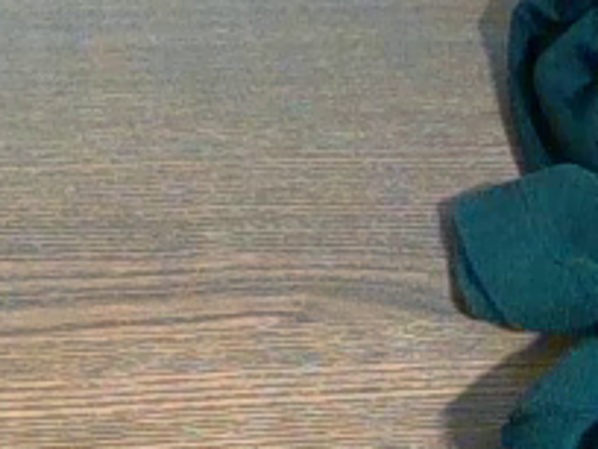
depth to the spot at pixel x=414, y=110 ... 0.355 meters
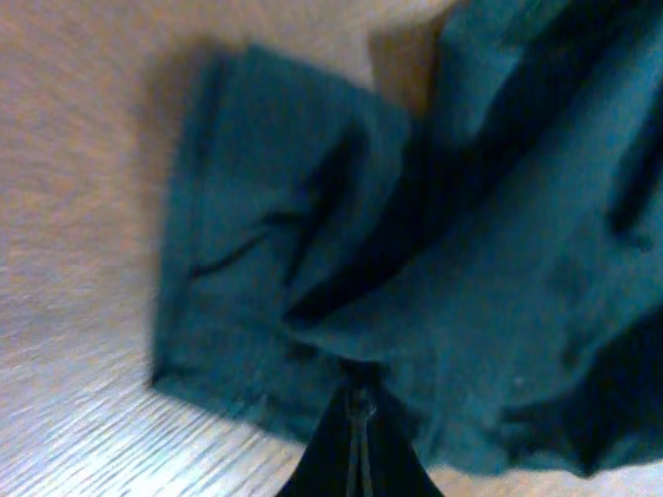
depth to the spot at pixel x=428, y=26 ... 0.124 meters
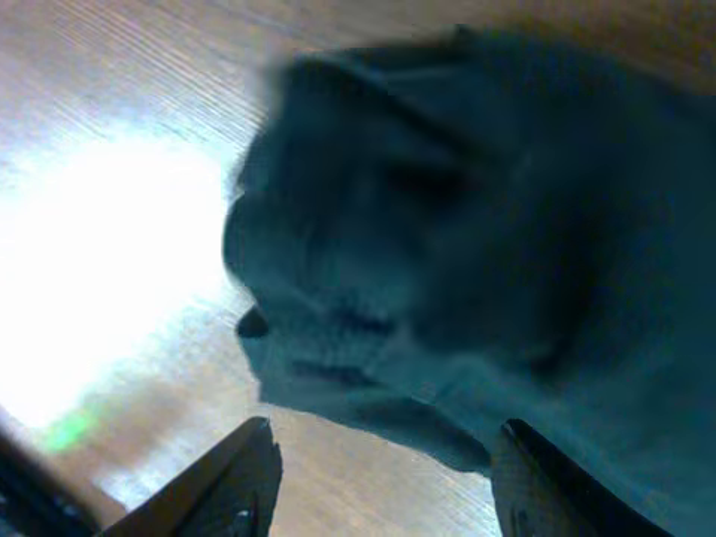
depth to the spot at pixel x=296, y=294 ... 0.184 meters
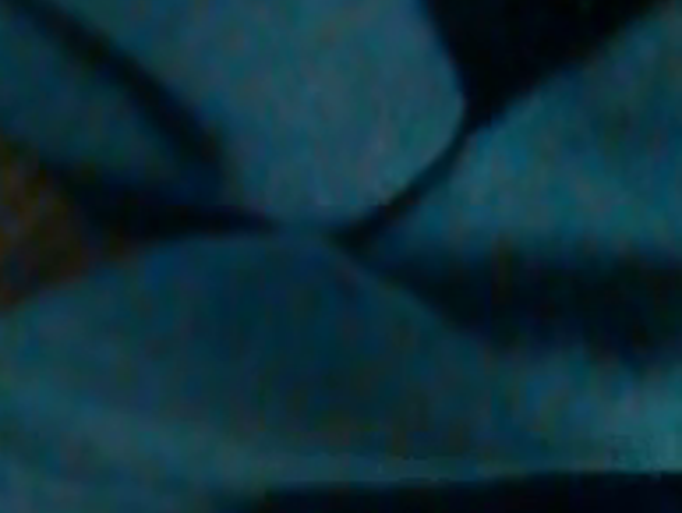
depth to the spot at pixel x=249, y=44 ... 0.076 meters
